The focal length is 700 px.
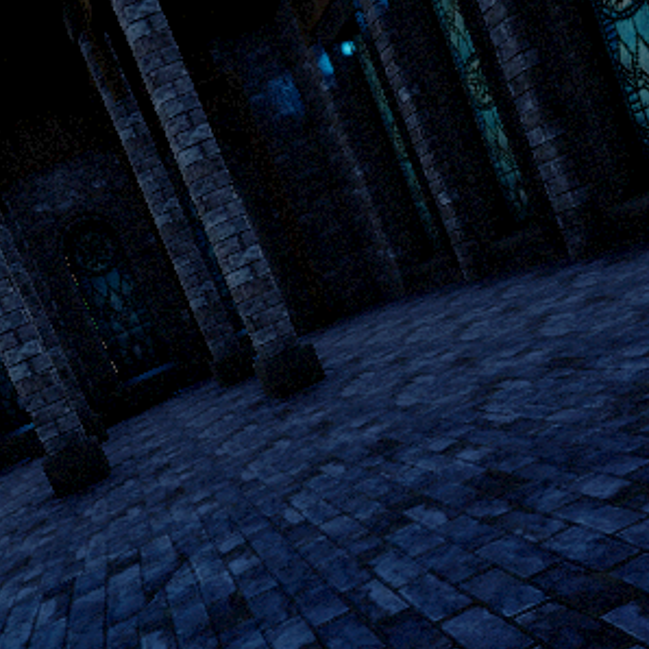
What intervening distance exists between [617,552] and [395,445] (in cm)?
243

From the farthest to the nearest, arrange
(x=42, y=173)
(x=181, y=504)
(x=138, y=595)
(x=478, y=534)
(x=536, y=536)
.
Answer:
1. (x=42, y=173)
2. (x=181, y=504)
3. (x=138, y=595)
4. (x=478, y=534)
5. (x=536, y=536)

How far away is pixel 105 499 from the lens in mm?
6986

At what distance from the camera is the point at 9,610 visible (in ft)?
15.0

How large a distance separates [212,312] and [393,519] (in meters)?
9.58

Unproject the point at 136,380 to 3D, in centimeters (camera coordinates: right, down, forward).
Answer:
(-450, 134, 1590)

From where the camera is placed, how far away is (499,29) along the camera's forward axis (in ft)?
34.2

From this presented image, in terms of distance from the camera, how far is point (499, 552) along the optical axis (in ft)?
9.61

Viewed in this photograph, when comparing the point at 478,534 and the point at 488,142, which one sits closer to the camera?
the point at 478,534

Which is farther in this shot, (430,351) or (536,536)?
(430,351)

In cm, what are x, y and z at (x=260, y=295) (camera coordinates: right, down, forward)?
(-88, -34, 905)

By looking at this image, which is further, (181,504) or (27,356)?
(27,356)

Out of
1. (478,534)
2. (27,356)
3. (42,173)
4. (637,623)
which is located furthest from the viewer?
(42,173)

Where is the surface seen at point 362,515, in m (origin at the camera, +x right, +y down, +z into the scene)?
(0.19, 1.08, 3.89)

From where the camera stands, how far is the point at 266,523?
4324 millimetres

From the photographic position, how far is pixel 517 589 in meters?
2.60

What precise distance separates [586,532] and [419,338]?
6587 mm

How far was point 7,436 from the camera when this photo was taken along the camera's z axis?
49.0 ft

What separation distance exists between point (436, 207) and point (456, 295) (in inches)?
94.5

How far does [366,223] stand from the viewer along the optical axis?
16.9 metres

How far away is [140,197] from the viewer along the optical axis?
51.8 feet

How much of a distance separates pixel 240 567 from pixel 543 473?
64.8 inches

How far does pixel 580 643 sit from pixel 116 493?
583 centimetres
